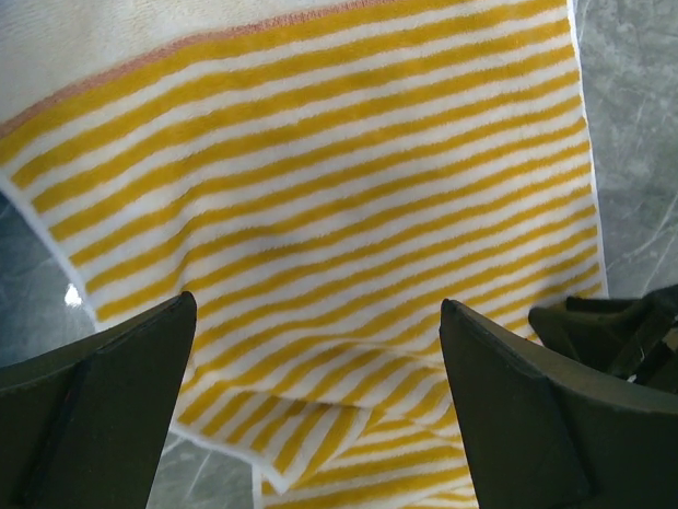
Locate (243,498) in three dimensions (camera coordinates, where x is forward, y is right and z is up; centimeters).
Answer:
(28.4, -6.4, -16.4)

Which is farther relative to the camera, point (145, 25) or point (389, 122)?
point (389, 122)

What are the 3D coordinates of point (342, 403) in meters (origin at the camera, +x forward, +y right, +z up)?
(0.277, 0.002, -0.096)

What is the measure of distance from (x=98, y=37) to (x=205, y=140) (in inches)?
2.58

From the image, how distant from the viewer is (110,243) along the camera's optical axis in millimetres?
221

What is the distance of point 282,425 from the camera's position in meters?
0.27

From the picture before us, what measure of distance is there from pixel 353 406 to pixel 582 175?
0.23 m

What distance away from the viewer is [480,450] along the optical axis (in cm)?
10.8

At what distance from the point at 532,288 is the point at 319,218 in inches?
6.68

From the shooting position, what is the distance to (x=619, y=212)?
0.33 m

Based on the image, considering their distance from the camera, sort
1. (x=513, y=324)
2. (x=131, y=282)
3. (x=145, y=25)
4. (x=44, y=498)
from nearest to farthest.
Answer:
1. (x=44, y=498)
2. (x=145, y=25)
3. (x=131, y=282)
4. (x=513, y=324)

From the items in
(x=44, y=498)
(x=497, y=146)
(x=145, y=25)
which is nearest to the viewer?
(x=44, y=498)

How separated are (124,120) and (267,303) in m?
0.12

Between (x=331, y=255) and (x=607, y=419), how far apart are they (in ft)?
0.67

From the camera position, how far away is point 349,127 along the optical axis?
24.6cm

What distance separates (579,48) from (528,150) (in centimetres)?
7.4

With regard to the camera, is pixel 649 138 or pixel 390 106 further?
pixel 649 138

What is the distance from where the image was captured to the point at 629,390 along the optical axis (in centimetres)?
7.5

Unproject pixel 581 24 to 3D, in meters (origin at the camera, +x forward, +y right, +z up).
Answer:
(0.277, 0.157, 0.149)

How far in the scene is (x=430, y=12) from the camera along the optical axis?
0.801 feet

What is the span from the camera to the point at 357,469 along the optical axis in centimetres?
29.6

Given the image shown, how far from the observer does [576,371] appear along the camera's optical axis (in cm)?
8.5
